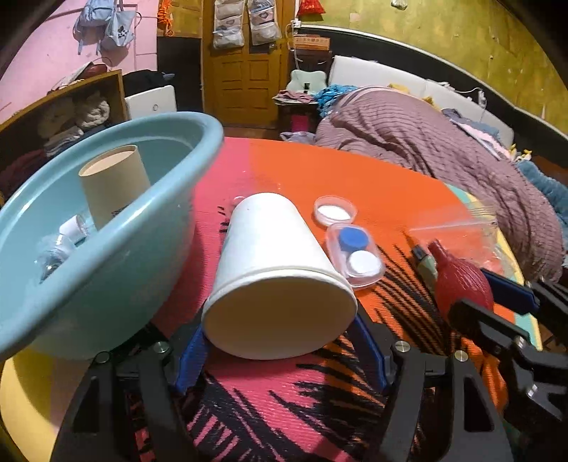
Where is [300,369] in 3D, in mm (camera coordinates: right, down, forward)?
(12, 73, 114)

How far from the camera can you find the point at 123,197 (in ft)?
0.409

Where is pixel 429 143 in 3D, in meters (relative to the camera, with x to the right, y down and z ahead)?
(0.413, -0.280, 0.446)

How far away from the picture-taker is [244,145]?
34.5 centimetres

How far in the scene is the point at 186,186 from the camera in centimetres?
7.5

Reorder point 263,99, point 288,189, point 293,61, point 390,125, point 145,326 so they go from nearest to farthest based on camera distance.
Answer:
1. point 145,326
2. point 288,189
3. point 390,125
4. point 293,61
5. point 263,99

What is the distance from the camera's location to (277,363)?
117 mm

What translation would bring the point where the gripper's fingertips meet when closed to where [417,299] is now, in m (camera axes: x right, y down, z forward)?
(0.112, 0.008, 0.016)

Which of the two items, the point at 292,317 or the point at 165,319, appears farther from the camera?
the point at 165,319

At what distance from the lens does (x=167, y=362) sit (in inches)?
2.64

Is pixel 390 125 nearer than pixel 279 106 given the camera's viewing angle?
Yes

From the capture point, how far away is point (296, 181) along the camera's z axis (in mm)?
258

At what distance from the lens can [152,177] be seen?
194 millimetres

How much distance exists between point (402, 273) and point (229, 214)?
0.171m

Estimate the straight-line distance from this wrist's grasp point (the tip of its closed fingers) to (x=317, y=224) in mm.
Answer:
99

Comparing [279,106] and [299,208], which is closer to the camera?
[299,208]

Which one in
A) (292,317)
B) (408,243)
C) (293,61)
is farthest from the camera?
(293,61)

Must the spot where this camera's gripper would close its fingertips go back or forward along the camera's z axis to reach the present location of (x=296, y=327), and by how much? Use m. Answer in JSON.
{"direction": "back", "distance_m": 0.038}

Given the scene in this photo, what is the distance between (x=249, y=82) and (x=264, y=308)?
2.550m

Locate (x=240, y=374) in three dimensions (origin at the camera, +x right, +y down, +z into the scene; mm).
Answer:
(-23, 75, 110)

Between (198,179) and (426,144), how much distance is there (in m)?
0.620

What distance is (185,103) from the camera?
184.3 centimetres

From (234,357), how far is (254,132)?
93.83 inches

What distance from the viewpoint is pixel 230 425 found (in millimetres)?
87

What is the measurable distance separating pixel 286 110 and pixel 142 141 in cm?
183.5

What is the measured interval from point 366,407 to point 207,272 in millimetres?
146

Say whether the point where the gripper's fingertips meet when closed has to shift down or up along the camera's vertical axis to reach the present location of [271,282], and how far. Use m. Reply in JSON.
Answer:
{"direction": "up", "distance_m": 0.022}
